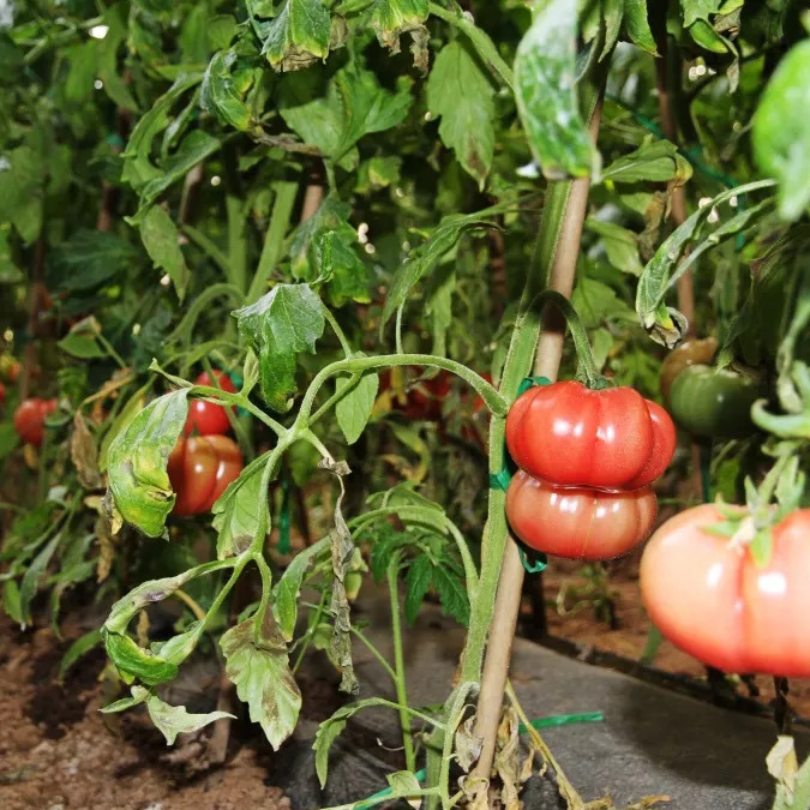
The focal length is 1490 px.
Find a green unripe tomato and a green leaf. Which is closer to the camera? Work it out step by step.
Green unripe tomato: at (713, 402), depth ≈ 95.9 cm
Green leaf: at (673, 262), depth ≈ 65.1 cm
Depths: 65.1 < 95.9
Closer to the camera: green leaf
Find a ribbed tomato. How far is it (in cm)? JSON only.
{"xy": [790, 598], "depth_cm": 55.9}
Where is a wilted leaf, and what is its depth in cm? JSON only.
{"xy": [145, 462], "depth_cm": 74.3}
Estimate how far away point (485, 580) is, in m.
0.84
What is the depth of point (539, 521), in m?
0.79
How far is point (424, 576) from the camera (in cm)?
90.1
